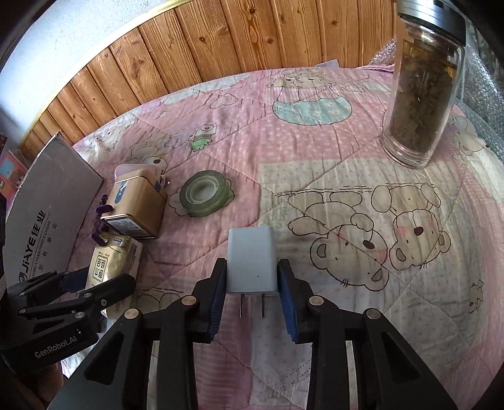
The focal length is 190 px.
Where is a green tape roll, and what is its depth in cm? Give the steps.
Position in the image: (205, 191)
Edges: (185, 208), (224, 177)
Span in pixels = sqrt((224 - 185)**2 + (208 - 177)**2) = 50 px
Physical span ~ 4.6 cm
Depth = focal length * physical span / span in pixels = 190 * 4.6 / 50 = 17.5 cm
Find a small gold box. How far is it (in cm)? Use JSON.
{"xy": [137, 198], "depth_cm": 14.4}
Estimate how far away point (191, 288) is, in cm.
13.7
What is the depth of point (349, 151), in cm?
17.3
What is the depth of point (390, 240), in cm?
12.1
